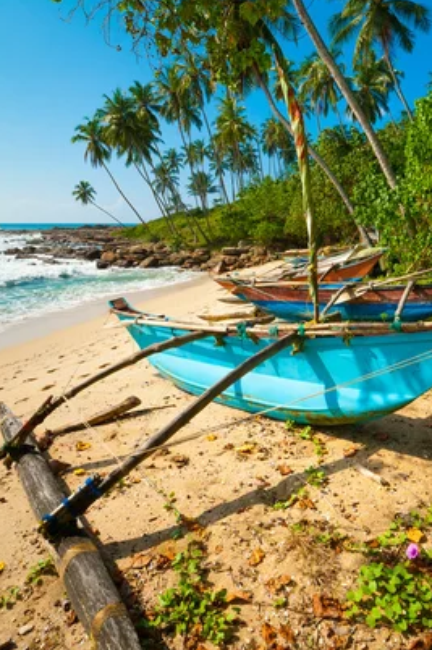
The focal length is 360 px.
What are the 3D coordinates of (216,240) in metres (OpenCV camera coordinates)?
(0.22, -8.94, 37.38)

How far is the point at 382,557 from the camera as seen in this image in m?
2.71

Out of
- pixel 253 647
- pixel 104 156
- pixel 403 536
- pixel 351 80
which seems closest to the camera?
pixel 253 647

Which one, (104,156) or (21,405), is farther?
(104,156)

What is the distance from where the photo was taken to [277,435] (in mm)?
4506

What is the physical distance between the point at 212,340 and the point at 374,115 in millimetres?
33443

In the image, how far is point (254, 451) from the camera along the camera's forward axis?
4248mm

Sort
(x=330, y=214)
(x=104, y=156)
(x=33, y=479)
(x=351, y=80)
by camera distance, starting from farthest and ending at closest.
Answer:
(x=104, y=156), (x=351, y=80), (x=330, y=214), (x=33, y=479)

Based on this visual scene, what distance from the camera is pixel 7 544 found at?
3.52 metres

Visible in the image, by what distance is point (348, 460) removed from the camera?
387cm

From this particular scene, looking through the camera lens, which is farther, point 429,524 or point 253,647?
point 429,524

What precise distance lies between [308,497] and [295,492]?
14cm

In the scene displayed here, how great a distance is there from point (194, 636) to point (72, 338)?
35.0 ft

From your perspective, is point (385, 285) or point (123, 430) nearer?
point (123, 430)

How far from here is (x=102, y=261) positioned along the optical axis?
3423 cm

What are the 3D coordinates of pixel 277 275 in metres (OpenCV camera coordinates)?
(1.95, -1.57, 10.99)

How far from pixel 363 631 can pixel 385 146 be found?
24.1 m

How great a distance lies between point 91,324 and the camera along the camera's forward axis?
13.8 m

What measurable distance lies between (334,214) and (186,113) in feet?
77.3

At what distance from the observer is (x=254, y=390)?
4724mm

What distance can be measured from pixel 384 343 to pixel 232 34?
3.02m

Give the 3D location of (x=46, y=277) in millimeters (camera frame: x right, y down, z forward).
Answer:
(-11809, -3538, 27028)

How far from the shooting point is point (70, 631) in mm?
2639
